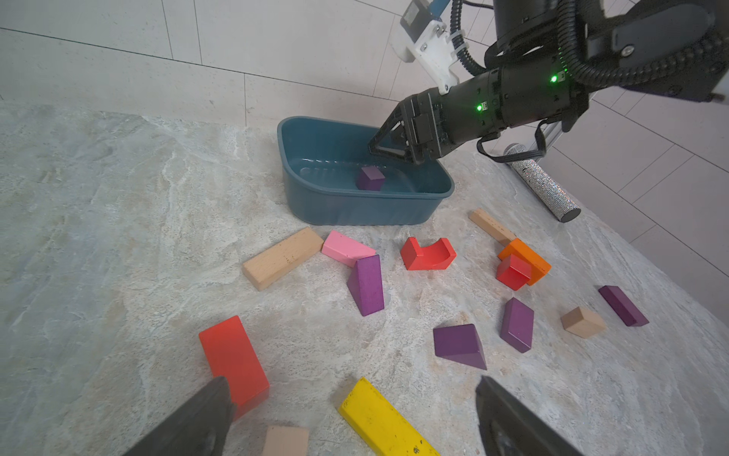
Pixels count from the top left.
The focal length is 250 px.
Guess how far the spot at 95,365 is from the lens. Reply in plain English.
That's 18.4cm.

please estimate depth for the orange block located at 527,258
Reply in plain English.
Around 37.2cm.

Is the separation between the pink wedge located at 343,247 and the camera under 47cm? Return a boolean.
True

For my depth test, please say which of the yellow bar located at 382,422 and the dark teal storage bin located at 355,209 is the farther object. Reply in plain English.
Farther: the dark teal storage bin

What distance is the spot at 623,428 from the camera at? Reply in plain English.
About 27.4cm from the camera.

